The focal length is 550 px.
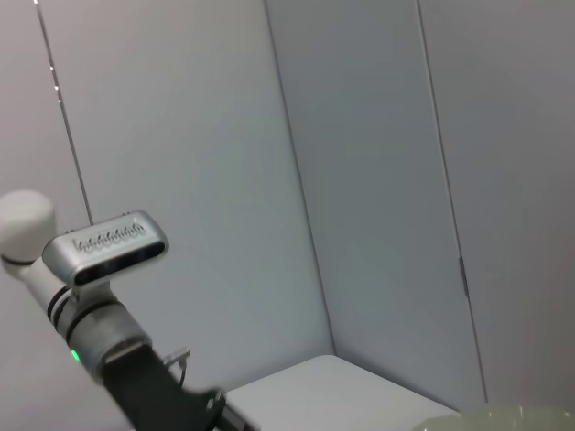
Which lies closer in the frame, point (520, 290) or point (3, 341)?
point (520, 290)

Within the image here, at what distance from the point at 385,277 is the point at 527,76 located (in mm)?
373

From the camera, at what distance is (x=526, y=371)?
585mm

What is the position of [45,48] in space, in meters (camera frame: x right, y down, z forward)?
(-0.340, -0.234, 0.790)

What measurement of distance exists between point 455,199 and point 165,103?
47.6cm

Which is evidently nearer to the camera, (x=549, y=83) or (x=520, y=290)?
(x=549, y=83)

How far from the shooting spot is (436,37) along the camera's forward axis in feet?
1.930

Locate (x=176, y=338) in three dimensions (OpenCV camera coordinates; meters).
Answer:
(-0.179, 0.198, 0.900)

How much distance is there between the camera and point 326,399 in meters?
0.824

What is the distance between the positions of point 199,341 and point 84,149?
35.3cm

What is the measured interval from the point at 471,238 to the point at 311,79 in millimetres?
372

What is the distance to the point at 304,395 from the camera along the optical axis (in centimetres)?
85.0

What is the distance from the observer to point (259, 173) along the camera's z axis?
94.3 cm

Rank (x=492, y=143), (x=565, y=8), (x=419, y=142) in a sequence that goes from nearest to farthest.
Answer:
(x=565, y=8) → (x=492, y=143) → (x=419, y=142)

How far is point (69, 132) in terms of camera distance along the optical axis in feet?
2.662

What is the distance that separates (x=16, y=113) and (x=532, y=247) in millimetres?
677

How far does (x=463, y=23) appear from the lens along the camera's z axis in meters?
0.549

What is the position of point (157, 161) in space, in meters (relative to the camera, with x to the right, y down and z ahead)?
(-0.203, -0.084, 0.866)

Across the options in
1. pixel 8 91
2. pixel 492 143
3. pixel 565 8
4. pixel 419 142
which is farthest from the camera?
pixel 8 91

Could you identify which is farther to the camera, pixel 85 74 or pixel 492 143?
pixel 85 74

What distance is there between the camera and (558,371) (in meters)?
0.545

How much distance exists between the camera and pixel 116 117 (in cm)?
83.5

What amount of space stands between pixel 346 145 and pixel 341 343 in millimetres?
372
